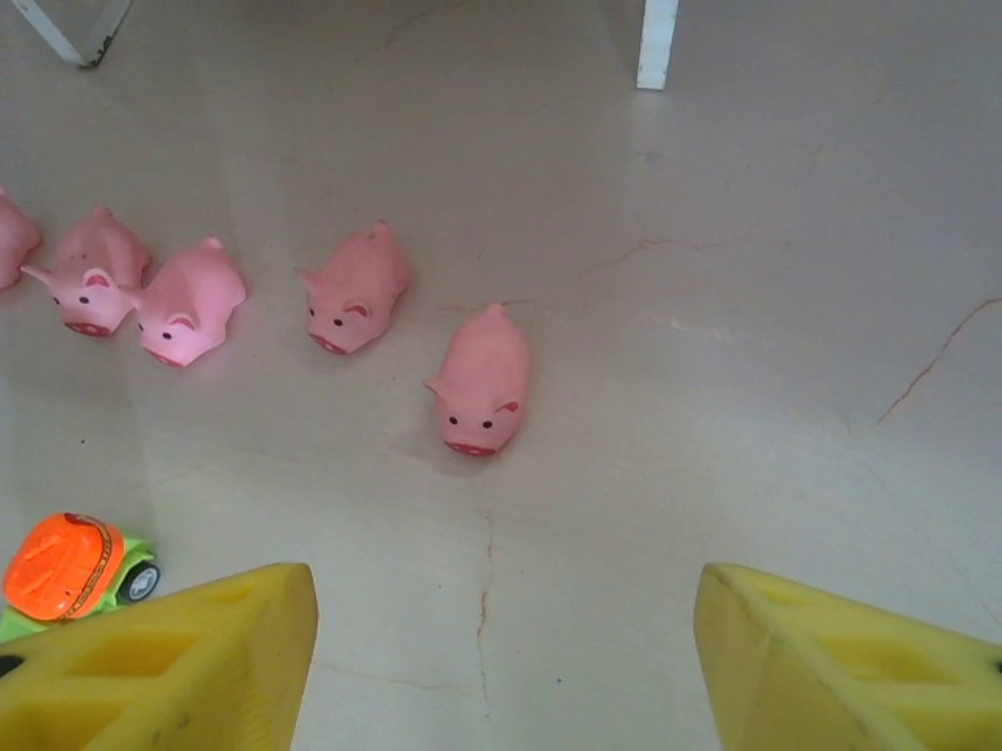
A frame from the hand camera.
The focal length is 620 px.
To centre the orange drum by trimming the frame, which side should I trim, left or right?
right
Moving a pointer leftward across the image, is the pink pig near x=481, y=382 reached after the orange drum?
no
